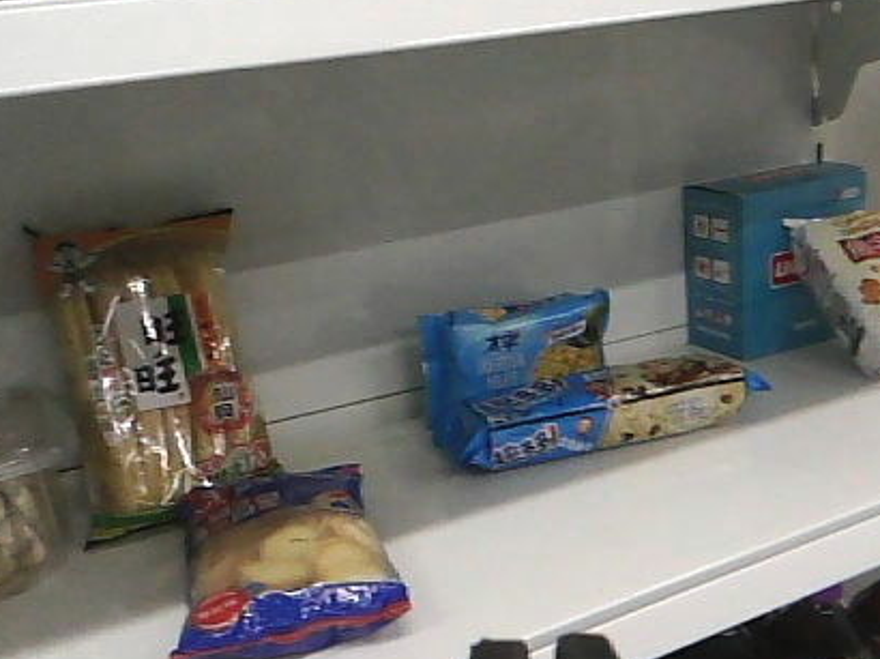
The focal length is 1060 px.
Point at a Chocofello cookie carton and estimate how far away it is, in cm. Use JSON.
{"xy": [752, 308], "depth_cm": 90.5}
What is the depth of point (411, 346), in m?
0.85
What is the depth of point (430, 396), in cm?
81.4
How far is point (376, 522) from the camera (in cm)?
68.1
